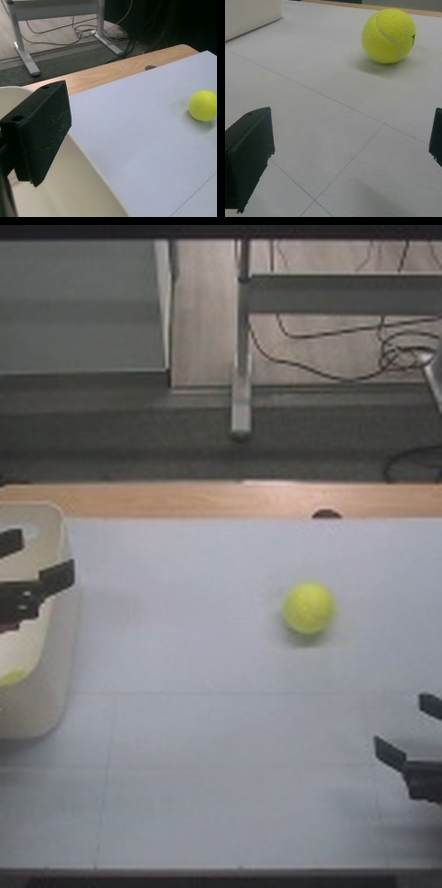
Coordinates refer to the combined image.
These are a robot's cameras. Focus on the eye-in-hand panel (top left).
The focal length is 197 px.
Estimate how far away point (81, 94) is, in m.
0.43
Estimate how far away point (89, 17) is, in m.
2.50
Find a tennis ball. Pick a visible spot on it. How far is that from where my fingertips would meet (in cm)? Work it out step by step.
Where the fingertips would meet: at (146, 100), depth ≈ 10.8 cm
Tennis ball: at (204, 105), depth ≈ 39.1 cm
Ahead = object depth − fingertip depth = 39.1 − 10.8 = 28.3 cm
Right of the fingertips ≈ 13.0 cm
Down from the fingertips ≈ -0.2 cm
Total distance = √(ahead² + right² + down²) = √(28.3² + 13.0² + (-0.2)²) = 31.1 cm
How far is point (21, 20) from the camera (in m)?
1.54
